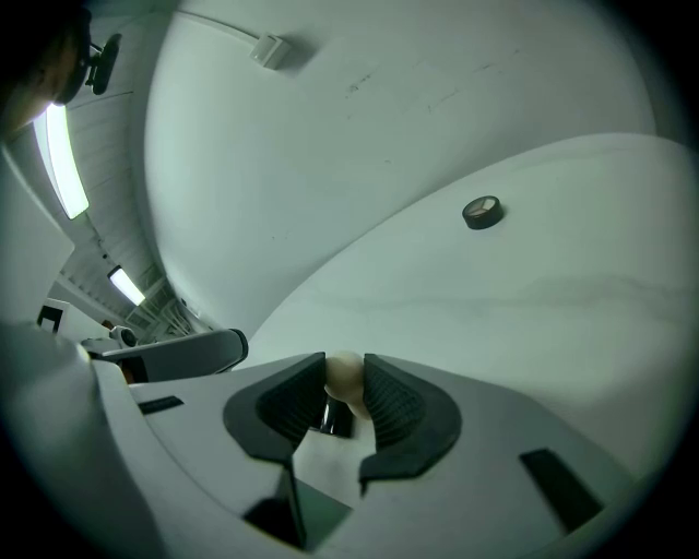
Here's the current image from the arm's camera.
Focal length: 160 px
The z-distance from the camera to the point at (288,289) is 33.7 in.
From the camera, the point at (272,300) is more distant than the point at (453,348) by 35.0 in.
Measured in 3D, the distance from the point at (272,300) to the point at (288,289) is 9.1 in.
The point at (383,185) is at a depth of 16.0 in.
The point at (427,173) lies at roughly 13.8 in from the camera.
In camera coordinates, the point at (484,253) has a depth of 5.6 in.
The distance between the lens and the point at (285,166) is 17.5 in.
